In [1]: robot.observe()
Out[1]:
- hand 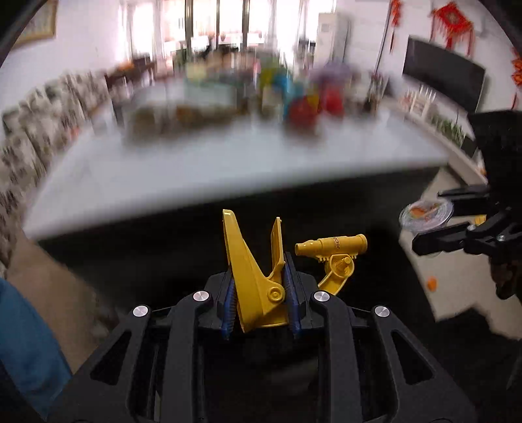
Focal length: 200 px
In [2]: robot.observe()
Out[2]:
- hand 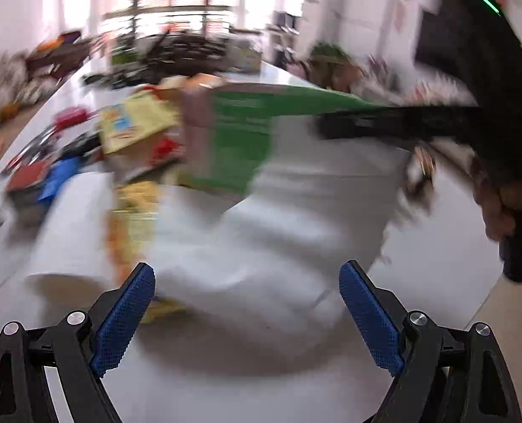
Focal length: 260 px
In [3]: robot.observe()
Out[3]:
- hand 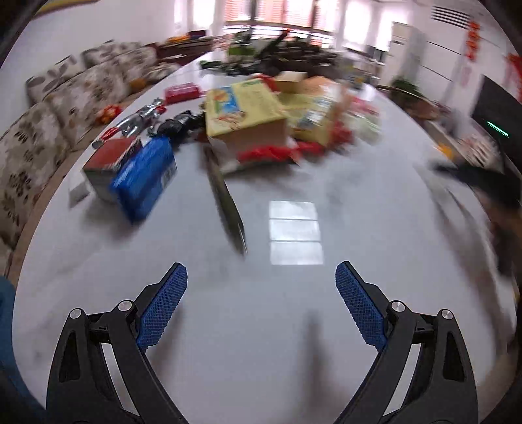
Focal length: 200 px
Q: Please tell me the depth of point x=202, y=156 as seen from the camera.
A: 0.220 m
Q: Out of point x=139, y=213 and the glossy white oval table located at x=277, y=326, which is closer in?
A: the glossy white oval table located at x=277, y=326
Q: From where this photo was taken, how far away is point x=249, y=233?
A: 0.162 m
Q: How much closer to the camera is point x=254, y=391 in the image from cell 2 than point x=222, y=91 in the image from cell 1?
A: 0.101 m
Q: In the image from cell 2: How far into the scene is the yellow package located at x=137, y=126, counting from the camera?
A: 0.286 m
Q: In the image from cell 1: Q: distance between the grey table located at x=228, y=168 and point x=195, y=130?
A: 0.106 m
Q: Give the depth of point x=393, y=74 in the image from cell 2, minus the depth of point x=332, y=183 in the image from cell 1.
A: 2.135 m
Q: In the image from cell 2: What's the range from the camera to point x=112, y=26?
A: 2.883 m
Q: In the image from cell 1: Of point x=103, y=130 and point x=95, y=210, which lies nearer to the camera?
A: point x=95, y=210
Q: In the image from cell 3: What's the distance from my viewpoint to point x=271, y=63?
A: 0.464 m
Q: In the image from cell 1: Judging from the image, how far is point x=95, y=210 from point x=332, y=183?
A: 0.232 m
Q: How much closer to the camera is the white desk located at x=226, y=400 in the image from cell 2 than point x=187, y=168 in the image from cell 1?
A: 0.050 m
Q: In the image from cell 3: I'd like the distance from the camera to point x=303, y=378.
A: 0.095 m
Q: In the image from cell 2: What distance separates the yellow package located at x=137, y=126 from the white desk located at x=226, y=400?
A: 0.305 m
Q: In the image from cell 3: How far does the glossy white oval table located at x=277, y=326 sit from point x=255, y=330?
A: 0.015 m
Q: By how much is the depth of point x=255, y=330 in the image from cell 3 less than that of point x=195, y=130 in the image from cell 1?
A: 0.122 m
